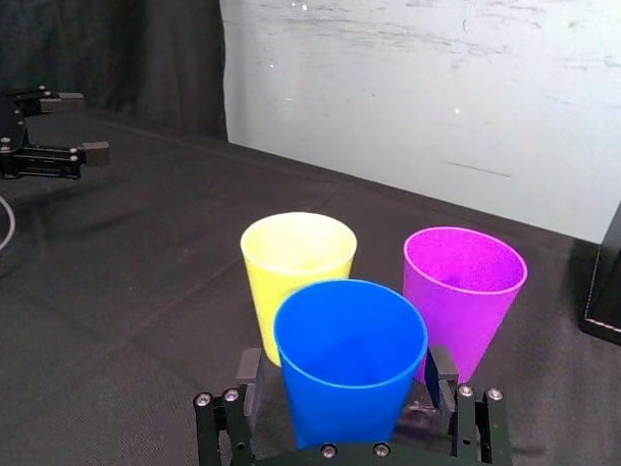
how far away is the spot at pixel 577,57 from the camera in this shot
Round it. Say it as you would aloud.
fifty-three centimetres
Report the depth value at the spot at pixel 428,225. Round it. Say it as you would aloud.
forty-one centimetres
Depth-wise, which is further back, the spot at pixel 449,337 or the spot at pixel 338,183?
the spot at pixel 338,183
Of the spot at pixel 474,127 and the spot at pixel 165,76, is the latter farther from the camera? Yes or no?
yes
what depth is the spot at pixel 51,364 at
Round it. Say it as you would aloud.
twenty-five centimetres
